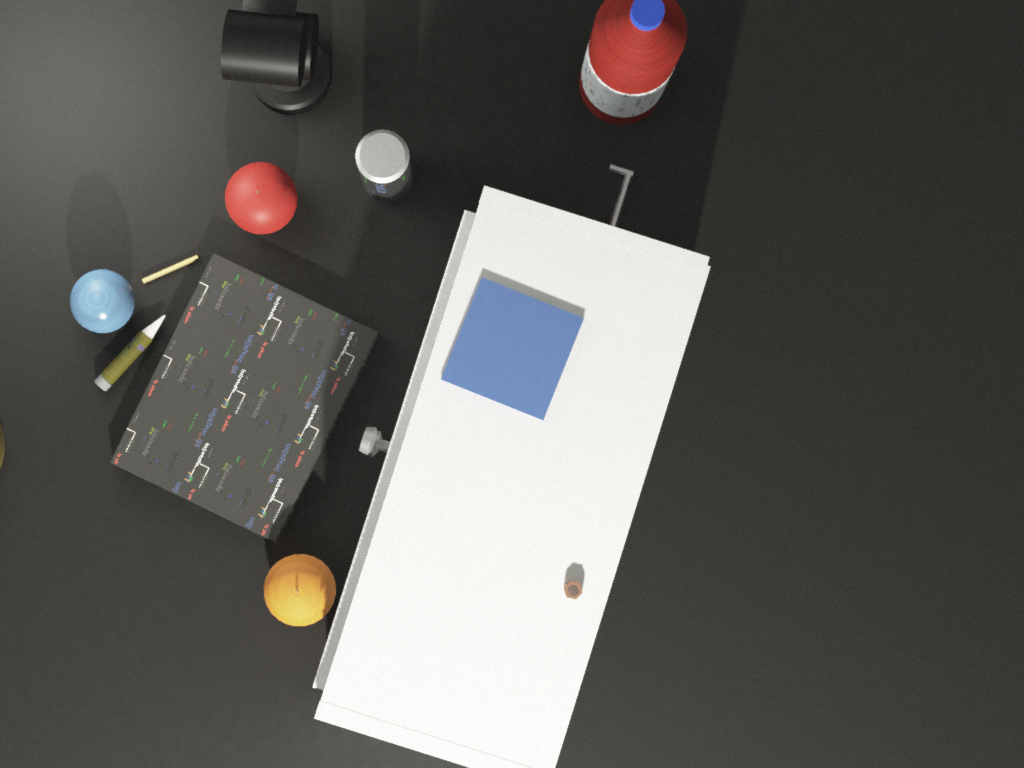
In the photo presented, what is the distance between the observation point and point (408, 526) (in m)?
1.842

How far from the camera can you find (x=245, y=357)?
2.030 metres

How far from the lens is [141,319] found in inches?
80.78

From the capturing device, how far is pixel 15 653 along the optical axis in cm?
202.8

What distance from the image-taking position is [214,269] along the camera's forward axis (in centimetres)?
203.4

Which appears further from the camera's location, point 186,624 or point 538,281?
point 186,624

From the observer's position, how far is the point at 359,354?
203.3cm

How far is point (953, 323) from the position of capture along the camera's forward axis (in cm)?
207.2

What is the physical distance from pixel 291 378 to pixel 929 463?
671 millimetres

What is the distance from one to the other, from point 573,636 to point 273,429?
0.403 meters

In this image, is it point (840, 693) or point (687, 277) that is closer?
point (687, 277)

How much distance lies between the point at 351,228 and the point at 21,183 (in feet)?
1.140

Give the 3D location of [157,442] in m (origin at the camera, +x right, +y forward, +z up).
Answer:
(-0.364, 2.022, -0.060)

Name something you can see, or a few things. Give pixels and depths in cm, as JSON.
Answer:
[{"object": "box", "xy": [244, 397], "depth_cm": 202.7}]

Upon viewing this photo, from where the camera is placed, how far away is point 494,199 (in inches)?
73.31

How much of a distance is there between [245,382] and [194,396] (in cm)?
5.4

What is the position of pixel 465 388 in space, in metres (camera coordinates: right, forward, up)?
(-0.044, 1.847, -0.004)
